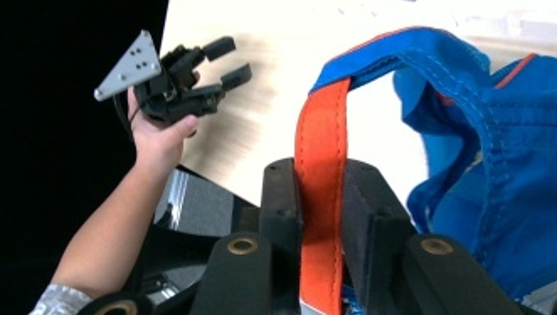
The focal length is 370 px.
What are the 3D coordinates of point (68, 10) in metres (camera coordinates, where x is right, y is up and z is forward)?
(-0.540, 0.377, 0.952)

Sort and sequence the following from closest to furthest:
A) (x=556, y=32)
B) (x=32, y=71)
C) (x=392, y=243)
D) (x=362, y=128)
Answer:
(x=392, y=243) → (x=556, y=32) → (x=362, y=128) → (x=32, y=71)

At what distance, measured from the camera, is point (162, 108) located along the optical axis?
1.371 ft

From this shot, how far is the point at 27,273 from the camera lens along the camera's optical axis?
1247 mm

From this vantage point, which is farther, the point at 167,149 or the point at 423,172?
the point at 167,149

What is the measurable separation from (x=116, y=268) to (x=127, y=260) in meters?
0.017

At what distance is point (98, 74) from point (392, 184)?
3.269 feet

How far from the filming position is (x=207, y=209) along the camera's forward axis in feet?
5.014

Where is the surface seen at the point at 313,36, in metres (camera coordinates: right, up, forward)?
(0.042, 0.144, 0.436)

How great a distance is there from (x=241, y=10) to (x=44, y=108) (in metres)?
0.792

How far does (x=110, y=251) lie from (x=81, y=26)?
29.40 inches

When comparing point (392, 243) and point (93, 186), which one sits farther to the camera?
point (93, 186)

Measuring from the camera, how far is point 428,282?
0.060 m

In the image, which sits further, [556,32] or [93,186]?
[93,186]

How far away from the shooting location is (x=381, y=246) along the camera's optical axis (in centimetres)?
7.5

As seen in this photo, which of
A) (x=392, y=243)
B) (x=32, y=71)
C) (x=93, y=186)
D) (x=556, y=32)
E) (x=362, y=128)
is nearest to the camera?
(x=392, y=243)

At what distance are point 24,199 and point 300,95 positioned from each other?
1064 millimetres

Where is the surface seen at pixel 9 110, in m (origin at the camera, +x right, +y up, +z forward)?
(-0.709, 0.124, 0.973)

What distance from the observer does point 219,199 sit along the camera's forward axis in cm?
148.5

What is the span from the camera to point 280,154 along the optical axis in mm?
465

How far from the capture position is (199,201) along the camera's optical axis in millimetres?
1564

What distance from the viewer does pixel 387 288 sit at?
0.078 meters

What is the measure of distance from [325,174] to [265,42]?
1.359ft
